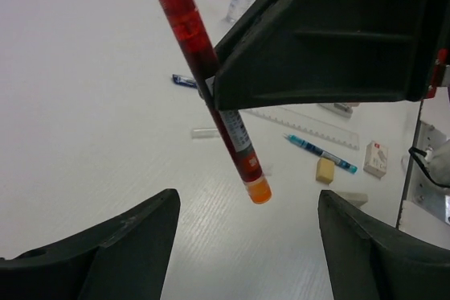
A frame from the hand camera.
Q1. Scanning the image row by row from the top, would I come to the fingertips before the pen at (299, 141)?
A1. No.

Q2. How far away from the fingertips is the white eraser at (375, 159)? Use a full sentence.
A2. Distance from the claw tips to the white eraser at (375, 159) is estimated at 15.0 inches.

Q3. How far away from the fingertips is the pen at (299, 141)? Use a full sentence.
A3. Distance from the claw tips to the pen at (299, 141) is estimated at 12.6 inches.

